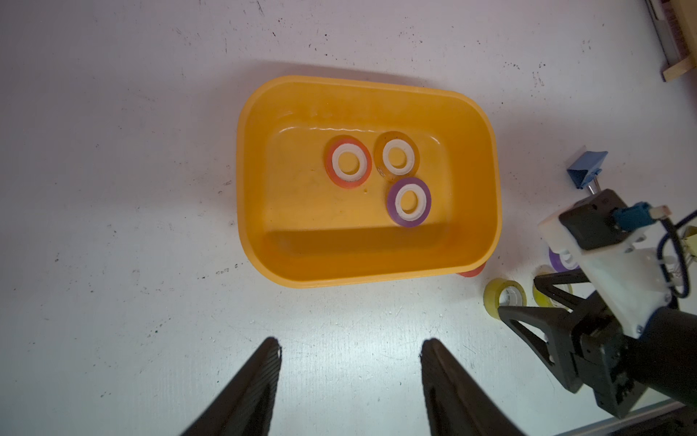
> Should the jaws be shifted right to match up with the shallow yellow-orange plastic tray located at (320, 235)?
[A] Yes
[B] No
B
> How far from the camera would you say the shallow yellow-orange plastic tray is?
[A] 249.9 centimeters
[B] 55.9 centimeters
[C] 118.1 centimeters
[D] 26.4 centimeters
D
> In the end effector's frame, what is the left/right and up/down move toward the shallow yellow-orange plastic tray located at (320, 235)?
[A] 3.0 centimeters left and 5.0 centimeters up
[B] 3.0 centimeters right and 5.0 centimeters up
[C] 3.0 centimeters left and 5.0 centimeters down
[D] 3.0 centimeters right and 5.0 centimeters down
C
